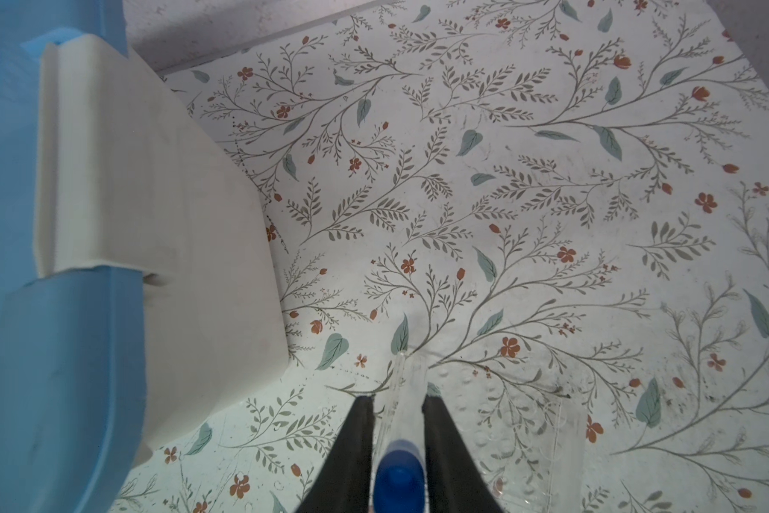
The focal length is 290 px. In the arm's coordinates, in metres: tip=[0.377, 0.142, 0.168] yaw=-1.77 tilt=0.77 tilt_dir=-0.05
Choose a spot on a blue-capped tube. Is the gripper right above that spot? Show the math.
Blue-capped tube: pixel (398, 477)
Going straight down, the gripper lands at: (422, 370)
Gap right in the picture ≈ 0.003 m
Gap up in the picture ≈ -0.011 m
Picture right, in the arm's axes = (cos(yaw), sin(yaw)) = (cos(-1.77), sin(-1.77)) = (-0.198, -0.980)
Picture up, in the arm's axes = (-sin(yaw), cos(yaw)) = (0.980, -0.198)
Move = gap right * picture right + gap up * picture up = 0.003 * (-0.198, -0.980) + (-0.011) * (0.980, -0.198) = (-0.011, -0.001) m
New position = tip + move = (0.377, 0.142) + (-0.011, -0.001) = (0.366, 0.141) m
Length of the move = sqrt((-0.011)^2 + (-0.001)^2) = 0.011 m
Lined up (within 0.02 m)? 0.011 < 0.02, so yes
